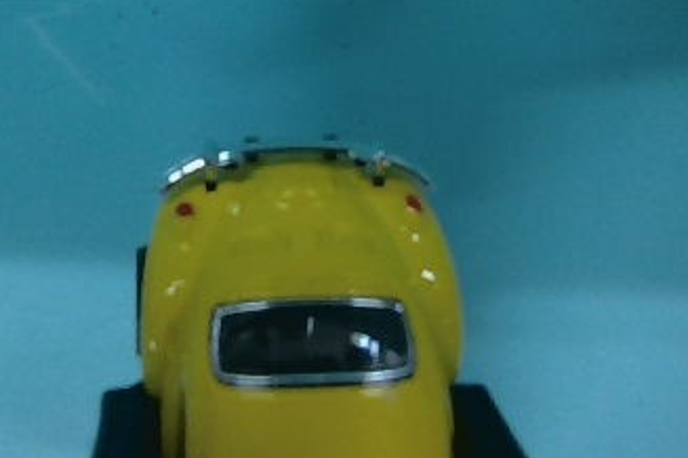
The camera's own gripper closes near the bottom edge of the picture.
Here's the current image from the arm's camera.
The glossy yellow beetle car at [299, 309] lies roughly 3.5 centimetres from the fingertips.
